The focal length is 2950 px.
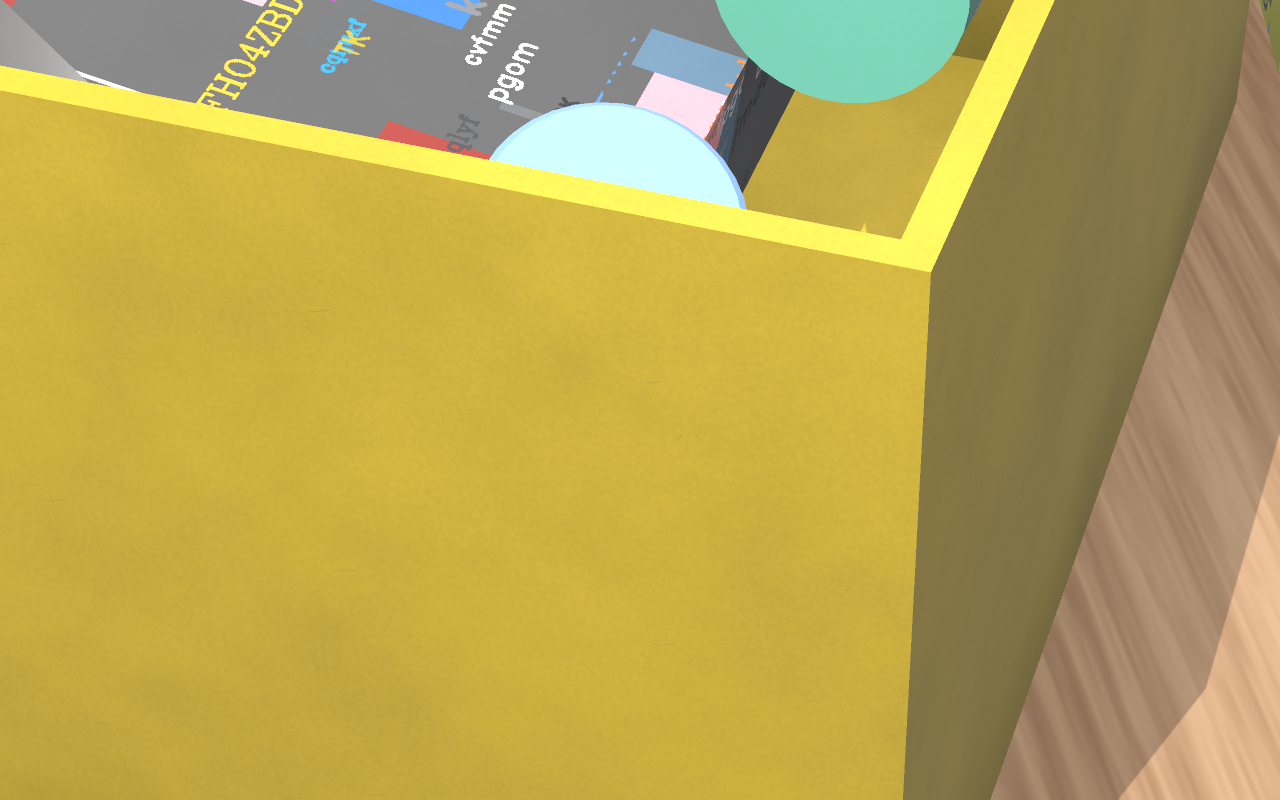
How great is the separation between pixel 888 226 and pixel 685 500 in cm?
25.5

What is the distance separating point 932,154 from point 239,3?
0.616ft

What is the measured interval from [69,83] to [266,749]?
0.126 metres

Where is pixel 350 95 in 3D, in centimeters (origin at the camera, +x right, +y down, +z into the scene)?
(-5.4, -5.6, 54.5)

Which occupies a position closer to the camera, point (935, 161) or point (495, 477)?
point (495, 477)

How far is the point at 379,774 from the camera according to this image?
47.7 cm

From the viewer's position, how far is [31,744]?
504 mm

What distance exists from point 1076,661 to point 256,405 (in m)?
0.194

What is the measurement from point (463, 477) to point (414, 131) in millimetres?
130

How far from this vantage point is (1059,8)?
16.80 inches

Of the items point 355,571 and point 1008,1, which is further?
point 1008,1

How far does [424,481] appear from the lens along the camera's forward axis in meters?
0.430

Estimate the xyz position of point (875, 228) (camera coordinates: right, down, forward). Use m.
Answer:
(0.053, -0.038, 0.658)

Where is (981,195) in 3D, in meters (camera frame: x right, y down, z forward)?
(0.046, -0.028, 0.397)

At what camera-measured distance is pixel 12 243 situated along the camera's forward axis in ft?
1.404

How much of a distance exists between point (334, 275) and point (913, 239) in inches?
3.30

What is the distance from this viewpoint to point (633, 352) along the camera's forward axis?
1.311 feet

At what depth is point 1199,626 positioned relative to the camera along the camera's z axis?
1.851 ft

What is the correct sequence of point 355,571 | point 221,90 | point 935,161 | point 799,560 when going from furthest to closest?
point 935,161
point 221,90
point 355,571
point 799,560

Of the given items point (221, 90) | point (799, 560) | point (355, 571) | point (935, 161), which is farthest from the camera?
point (935, 161)

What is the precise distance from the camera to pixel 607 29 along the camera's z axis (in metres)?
0.567

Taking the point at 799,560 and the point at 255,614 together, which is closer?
the point at 799,560

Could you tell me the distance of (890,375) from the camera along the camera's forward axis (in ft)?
1.268
